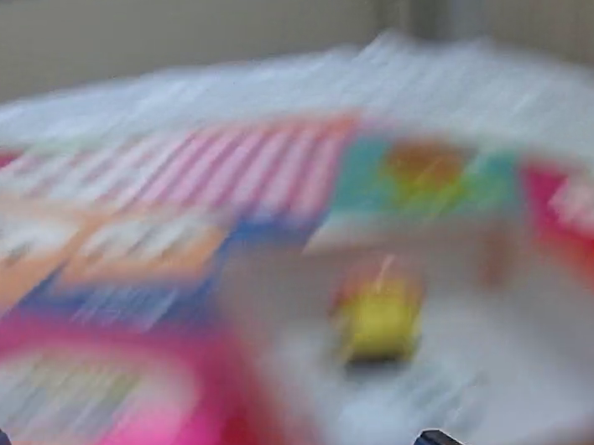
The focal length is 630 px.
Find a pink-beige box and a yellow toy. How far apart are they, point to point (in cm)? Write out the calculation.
Pink-beige box: pixel (531, 367), depth ~ 34.1 cm
Yellow toy: pixel (377, 310), depth ~ 35.0 cm
Difference in the image plane ~ 10.3 cm
Depth difference = 35.0 - 34.1 = 0.9 cm
Straight-line distance = sqrt(difference in the image plane**2 + depth difference**2) = sqrt(10.3**2 + 0.9**2) = 10.3 cm
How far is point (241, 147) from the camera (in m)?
0.696
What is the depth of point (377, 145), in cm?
66.8
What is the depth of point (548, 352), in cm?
34.7
